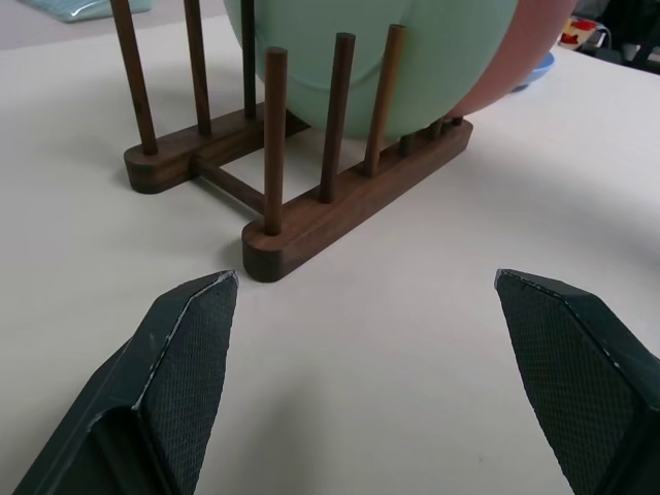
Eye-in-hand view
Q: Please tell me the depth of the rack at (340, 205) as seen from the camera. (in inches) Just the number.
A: 8.0
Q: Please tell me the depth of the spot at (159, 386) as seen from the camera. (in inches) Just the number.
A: 2.4
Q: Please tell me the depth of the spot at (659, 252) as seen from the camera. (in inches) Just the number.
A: 9.3
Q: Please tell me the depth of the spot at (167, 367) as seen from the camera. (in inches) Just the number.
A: 2.5
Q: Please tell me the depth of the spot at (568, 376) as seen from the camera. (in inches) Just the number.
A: 2.9
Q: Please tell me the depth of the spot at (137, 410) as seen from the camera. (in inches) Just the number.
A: 2.2
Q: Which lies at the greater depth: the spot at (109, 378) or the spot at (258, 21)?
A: spot at (258, 21)
